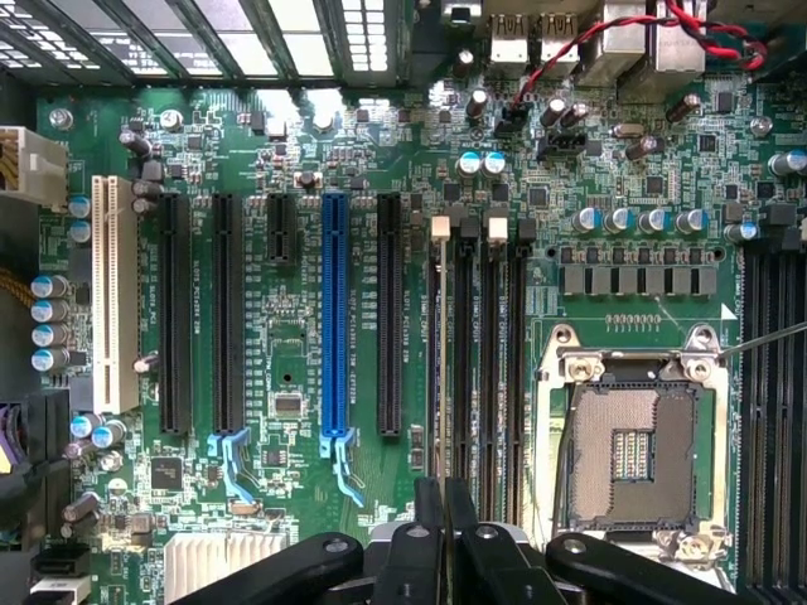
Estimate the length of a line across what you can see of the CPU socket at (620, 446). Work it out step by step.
True size ≈ 8.0 cm
Edge pixels: (530, 446), (728, 446)
Size in the image = 728 − 530 = 198 px
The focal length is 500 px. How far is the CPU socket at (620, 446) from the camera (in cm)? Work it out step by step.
Depth = focal length × true size / size in the image = 500 × 8.0 / 198 = 20.2 cm
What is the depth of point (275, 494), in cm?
19.4
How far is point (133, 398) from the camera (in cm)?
18.6
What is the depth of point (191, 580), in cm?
18.7
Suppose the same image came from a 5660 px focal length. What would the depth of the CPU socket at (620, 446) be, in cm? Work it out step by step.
Depth = focal length × true size / size in the image = 5660 × 8.0 / 198 = 228.7 cm
